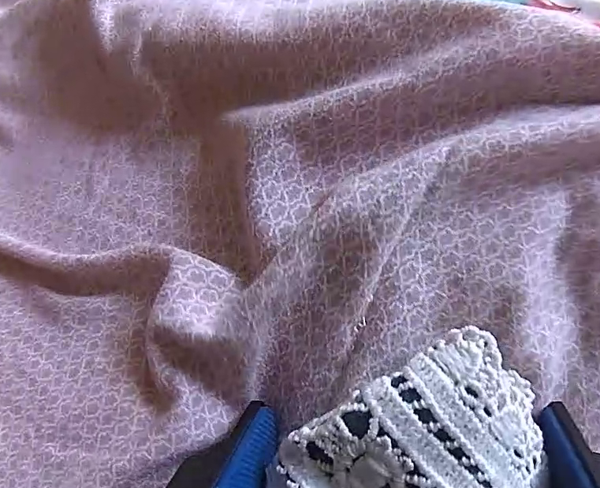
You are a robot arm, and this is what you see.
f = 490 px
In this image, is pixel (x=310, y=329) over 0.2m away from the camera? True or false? False
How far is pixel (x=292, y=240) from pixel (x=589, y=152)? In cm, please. Approx. 7.5cm
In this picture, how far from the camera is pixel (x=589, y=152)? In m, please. Approx. 0.103m
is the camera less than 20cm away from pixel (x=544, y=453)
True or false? True
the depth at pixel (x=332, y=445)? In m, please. Approx. 0.082m
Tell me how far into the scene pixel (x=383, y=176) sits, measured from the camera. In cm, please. Approx. 9.9cm
